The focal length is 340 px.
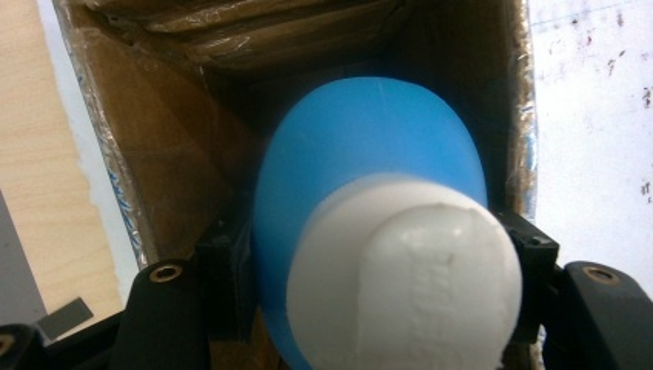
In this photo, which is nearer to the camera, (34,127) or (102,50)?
(102,50)

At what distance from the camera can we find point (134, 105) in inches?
3.66

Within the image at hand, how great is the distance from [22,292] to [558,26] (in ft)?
1.561

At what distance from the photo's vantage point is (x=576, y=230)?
0.259 m

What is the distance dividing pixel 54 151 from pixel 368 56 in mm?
253

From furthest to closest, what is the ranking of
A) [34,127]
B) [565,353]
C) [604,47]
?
[34,127] > [604,47] > [565,353]

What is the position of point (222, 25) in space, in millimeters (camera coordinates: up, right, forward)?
(57, -37, 119)

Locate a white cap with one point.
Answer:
(370,255)

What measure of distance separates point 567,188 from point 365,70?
179mm

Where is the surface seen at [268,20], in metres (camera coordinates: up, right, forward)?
(0.062, -0.022, 0.126)

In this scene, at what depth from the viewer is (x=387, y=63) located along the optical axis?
20.5 centimetres

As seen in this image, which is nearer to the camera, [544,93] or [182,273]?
[182,273]

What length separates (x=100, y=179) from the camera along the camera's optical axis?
0.257m

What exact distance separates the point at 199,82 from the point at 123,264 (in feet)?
0.662

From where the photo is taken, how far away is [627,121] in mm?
246

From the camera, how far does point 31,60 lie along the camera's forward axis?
0.251 meters

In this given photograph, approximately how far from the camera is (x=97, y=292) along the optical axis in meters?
0.283

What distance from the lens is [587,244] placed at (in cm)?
26.1
